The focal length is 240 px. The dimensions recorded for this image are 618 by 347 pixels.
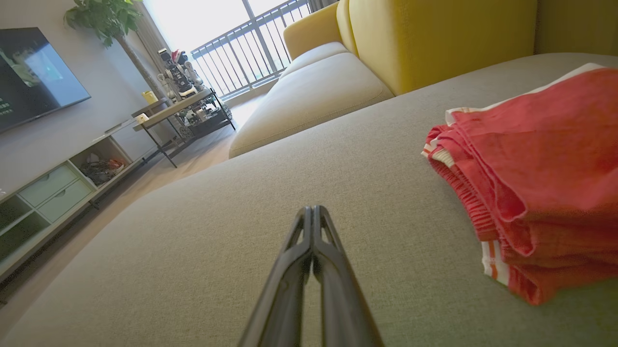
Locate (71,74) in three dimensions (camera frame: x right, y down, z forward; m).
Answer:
(-2.486, -1.234, 2.346)

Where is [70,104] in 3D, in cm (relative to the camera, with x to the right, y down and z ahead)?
(-240.6, -89.5, 228.2)

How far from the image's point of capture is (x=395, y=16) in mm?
556

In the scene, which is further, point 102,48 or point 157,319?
point 102,48

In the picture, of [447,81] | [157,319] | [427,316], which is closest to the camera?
[427,316]

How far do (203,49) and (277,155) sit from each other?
14.399ft

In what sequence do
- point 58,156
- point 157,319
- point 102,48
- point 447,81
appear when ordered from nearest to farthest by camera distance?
point 157,319
point 447,81
point 58,156
point 102,48

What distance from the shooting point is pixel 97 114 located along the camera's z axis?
258.0cm

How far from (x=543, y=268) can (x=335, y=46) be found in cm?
233.9

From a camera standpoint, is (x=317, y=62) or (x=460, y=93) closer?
(x=460, y=93)

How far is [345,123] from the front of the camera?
0.44 meters

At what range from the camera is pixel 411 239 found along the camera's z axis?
8.16 inches

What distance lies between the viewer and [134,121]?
8.569 ft

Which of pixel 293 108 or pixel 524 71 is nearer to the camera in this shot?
pixel 524 71

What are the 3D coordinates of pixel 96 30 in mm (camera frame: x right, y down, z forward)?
(-2522, -1935, 2662)

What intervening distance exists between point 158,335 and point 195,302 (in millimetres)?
49

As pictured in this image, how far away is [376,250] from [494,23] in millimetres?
632

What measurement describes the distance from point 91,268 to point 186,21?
4.54 meters

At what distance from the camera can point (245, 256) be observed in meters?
0.27

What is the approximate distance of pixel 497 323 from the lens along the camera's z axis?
15.2 centimetres

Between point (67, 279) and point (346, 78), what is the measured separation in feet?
3.10

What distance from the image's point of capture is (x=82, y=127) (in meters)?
2.38

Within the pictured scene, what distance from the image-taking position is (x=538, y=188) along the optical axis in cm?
13.0
